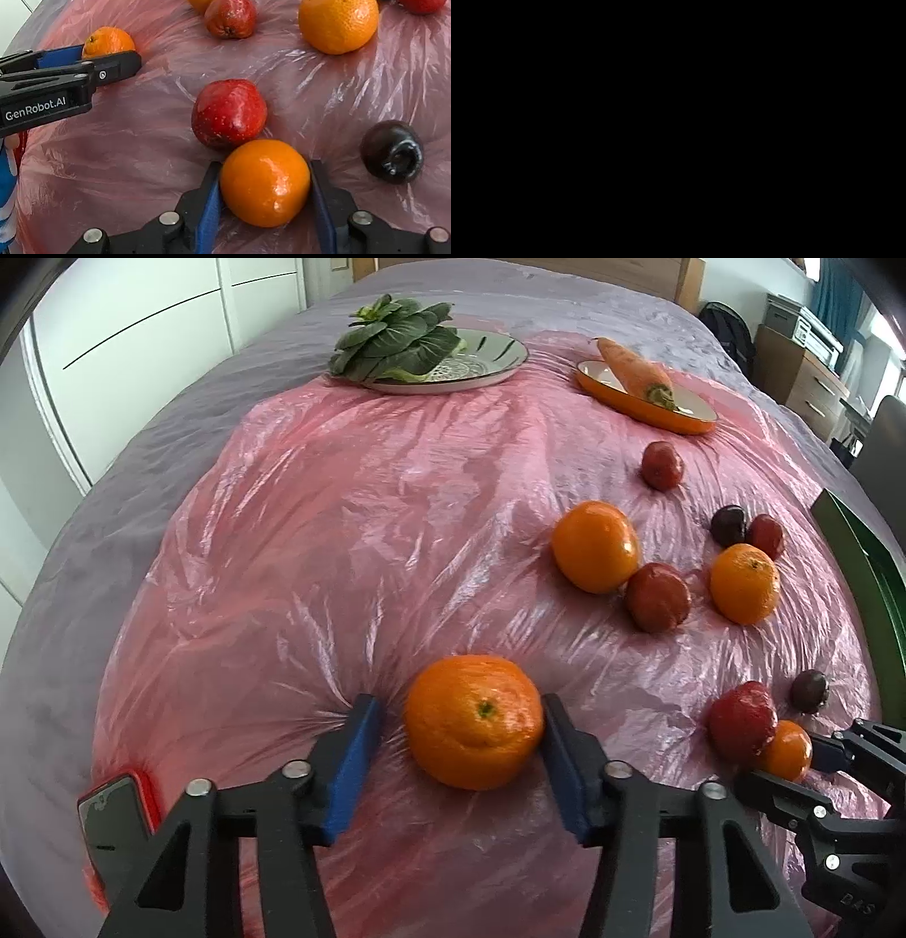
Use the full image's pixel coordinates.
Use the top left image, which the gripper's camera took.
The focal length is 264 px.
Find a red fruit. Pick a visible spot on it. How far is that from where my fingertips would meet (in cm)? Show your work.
Where the fingertips would meet: at (266, 172), depth ≈ 12.9 cm
Red fruit: at (229, 112), depth ≈ 10.8 cm
Ahead = object depth - fingertip depth = 10.8 - 12.9 = -2.1 cm
Right of the fingertips ≈ -1.6 cm
Down from the fingertips ≈ -3.1 cm
Straight-line distance = √(ahead² + right² + down²) = √((-2.1)² + (-1.6)² + (-3.1)²) = 4.1 cm
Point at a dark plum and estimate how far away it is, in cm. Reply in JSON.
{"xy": [391, 152], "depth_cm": 8.8}
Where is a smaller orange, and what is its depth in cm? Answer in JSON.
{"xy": [265, 181], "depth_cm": 9.2}
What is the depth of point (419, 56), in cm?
11.6
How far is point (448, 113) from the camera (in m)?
0.097
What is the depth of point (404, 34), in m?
0.126
